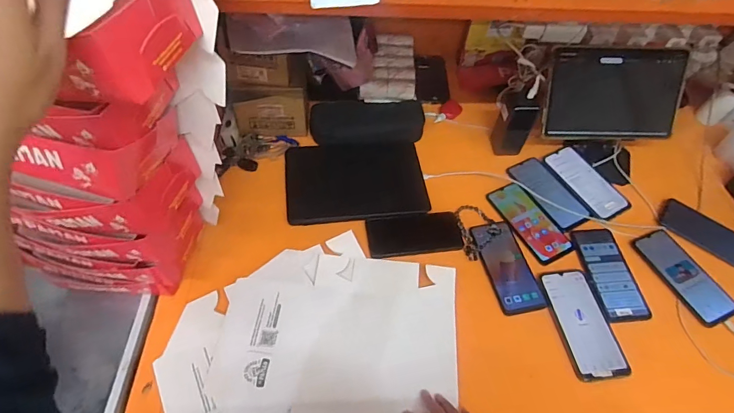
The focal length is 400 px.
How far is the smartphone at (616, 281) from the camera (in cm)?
66.7
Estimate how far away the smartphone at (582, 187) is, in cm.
78.3
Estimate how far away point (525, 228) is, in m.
0.714
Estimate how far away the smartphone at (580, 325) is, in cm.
62.1
